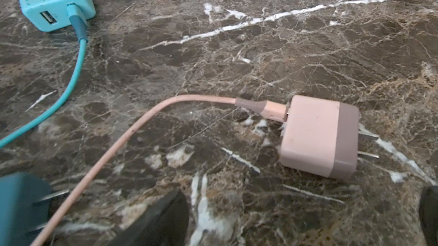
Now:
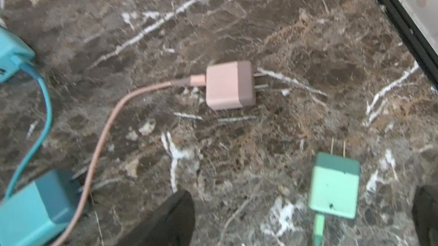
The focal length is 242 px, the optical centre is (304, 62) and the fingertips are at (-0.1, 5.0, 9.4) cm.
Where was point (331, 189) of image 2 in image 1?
out of view
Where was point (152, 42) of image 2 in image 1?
[226, 43]
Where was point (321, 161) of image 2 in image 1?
out of view
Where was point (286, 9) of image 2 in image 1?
[403, 57]
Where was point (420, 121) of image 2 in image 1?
out of view
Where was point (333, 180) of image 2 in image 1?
out of view
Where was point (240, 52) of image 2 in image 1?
[334, 92]
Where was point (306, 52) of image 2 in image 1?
[432, 125]
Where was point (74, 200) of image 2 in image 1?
[18, 245]
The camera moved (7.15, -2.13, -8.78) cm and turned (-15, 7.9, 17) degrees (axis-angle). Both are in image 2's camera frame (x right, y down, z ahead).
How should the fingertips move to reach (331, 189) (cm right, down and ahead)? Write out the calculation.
In image 1: out of view, so can't triangulate
Depth by eye ≈ 21.1 cm
Right of the camera ≈ 2.3 cm
Down from the camera ≈ 10.3 cm
From the fingertips = (right, down, depth) − fingertips = (2.3, 10.3, 21.1) − (-0.1, 5.0, 9.4) = (2.4, 5.3, 11.7) cm
Would closing now pinch that exact spot? no
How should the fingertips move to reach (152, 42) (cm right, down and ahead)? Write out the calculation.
In image 1: (226, 43)
Lens distortion: small
Corrected for the turn = (226, 43) rotated by (15, -7.9, -17) degrees = (171, 6)
Parallax in y = 6 − 42 = -36 px
Pixels from centre = 6 − 62 = -56 px
Depth = (focal length × move down − pixels from centre × move ahead) / parallax = (242 × (-2.13) − (-56) × (-8.78)) / (-36) = (-515.46 − 491.68) / (-36) = -1007.14 / (-36) = 28.0 cm
Right of the camera ≈ -17.7 cm
Down from the camera ≈ -2.2 cm
From the fingertips = (right, down, depth) − fingertips = (-17.7, -2.2, 28.0) − (-0.1, 5.0, 9.4) = (-17.6, -7.2, 18.6) cm
Would closing now pinch that exact spot? no
